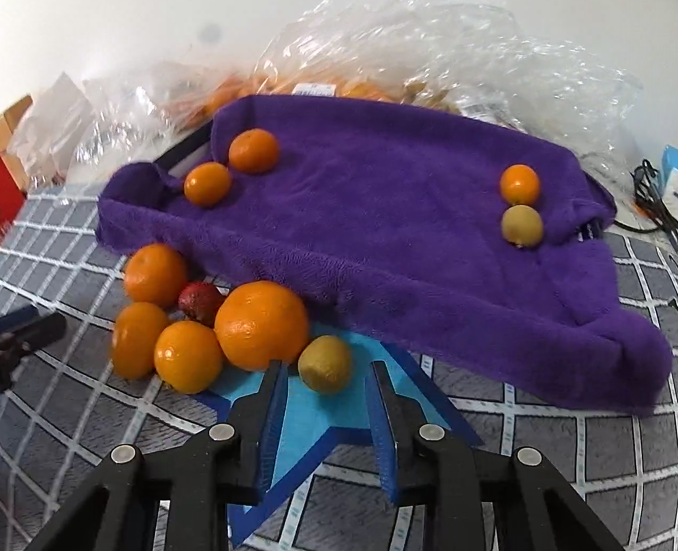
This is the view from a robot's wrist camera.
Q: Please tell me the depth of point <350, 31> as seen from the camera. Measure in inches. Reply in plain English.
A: Judging by eye, point <350, 31> is 11.9 inches from the camera.
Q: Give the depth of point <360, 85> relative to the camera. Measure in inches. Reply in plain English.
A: The picture puts point <360, 85> at a depth of 12.2 inches.
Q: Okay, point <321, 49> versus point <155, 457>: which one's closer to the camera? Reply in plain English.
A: In the comparison between point <321, 49> and point <155, 457>, the closer to the camera is point <155, 457>.
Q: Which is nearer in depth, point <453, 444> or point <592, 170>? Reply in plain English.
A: Weighing point <453, 444> against point <592, 170> for camera distance, the nearer is point <453, 444>.
